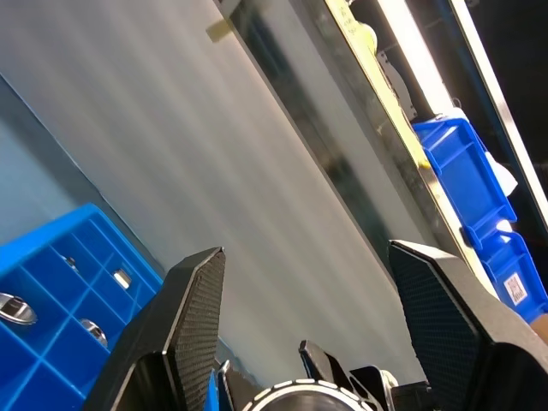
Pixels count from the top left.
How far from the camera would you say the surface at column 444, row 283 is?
8 centimetres.

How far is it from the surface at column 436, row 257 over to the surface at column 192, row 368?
6 centimetres.

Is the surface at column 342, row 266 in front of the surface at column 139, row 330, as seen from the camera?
Nope.

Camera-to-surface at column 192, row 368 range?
7 centimetres.

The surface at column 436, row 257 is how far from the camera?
8 centimetres.

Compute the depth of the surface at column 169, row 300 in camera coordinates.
7 centimetres.

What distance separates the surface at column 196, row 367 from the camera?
8 centimetres.

